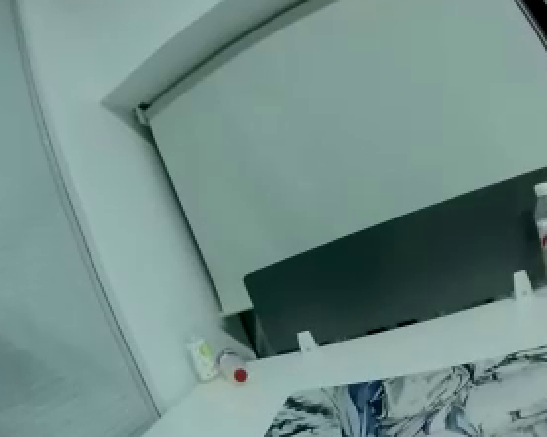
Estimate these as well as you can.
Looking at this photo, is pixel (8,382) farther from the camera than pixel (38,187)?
Nope

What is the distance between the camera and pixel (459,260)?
0.625 m

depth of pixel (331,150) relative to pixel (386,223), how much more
0.221 m

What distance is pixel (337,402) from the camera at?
0.437 m

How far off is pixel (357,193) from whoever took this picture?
0.871 m

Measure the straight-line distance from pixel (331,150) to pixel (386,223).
0.311 m

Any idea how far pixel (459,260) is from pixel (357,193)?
0.336 m

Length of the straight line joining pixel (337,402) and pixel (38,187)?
0.837 m

